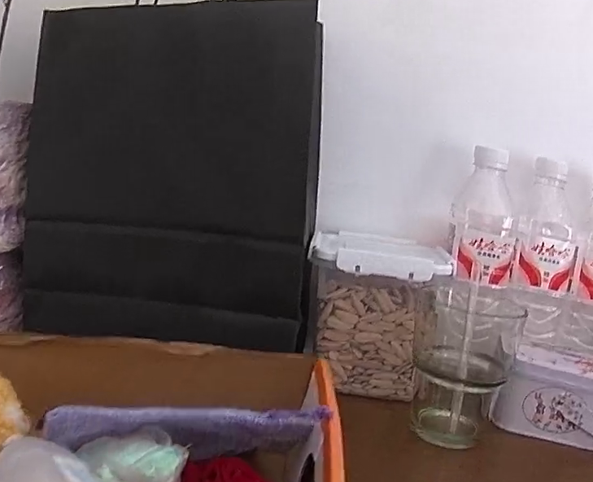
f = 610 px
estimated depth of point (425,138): 22.4 inches.
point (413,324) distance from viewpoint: 19.0 inches.
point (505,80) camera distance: 21.8 inches.
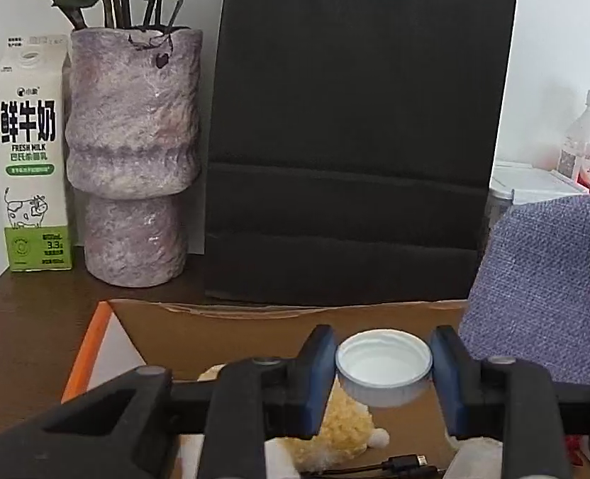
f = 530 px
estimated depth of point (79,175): 17.6 inches.
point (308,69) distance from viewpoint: 16.8 inches.
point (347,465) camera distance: 11.8 inches.
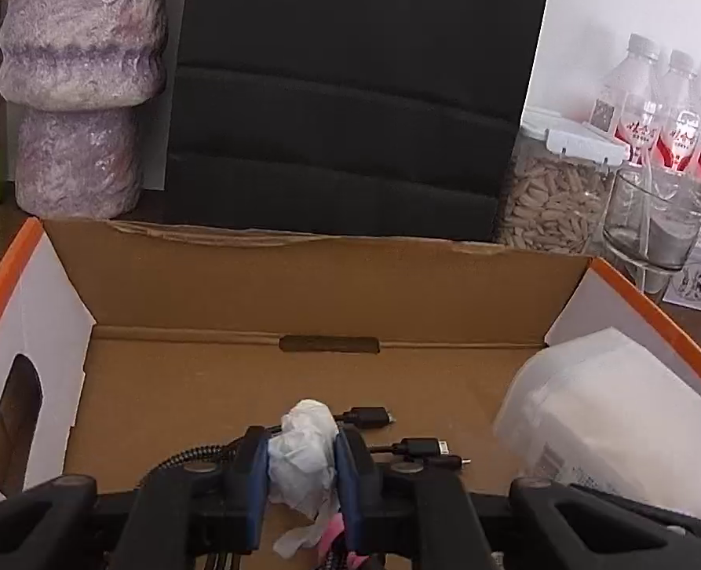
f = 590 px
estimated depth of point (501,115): 16.1 inches.
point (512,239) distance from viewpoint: 18.6 inches.
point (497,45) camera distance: 15.1 inches.
